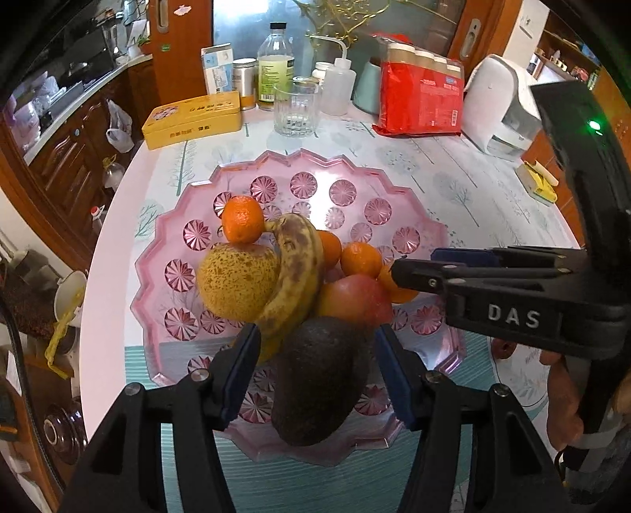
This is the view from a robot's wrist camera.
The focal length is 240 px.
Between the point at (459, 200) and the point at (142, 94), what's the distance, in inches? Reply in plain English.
81 inches or so.
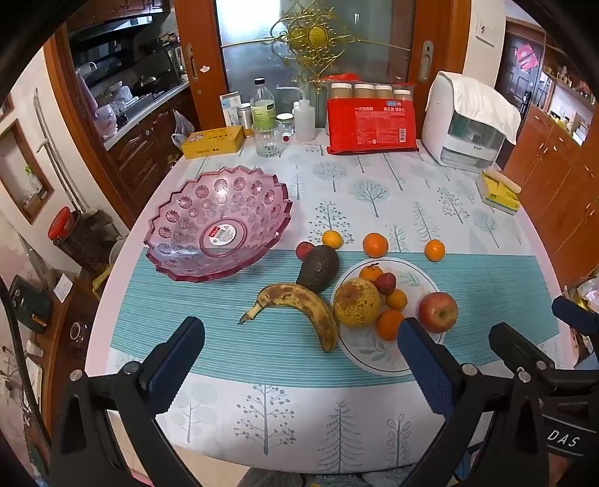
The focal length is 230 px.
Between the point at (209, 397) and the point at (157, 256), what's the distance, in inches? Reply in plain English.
10 inches or so.
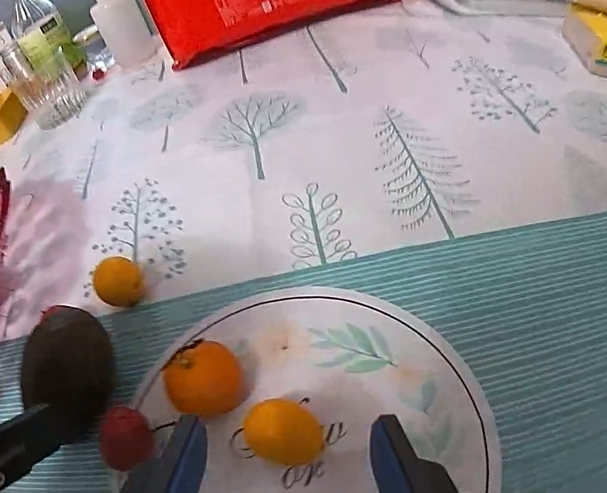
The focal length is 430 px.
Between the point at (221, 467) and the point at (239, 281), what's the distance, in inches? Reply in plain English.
4 inches or so.
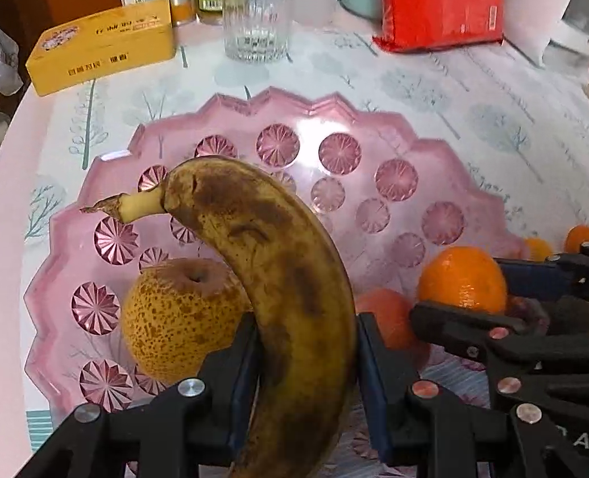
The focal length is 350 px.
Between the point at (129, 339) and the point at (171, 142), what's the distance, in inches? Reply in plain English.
5 inches or so.
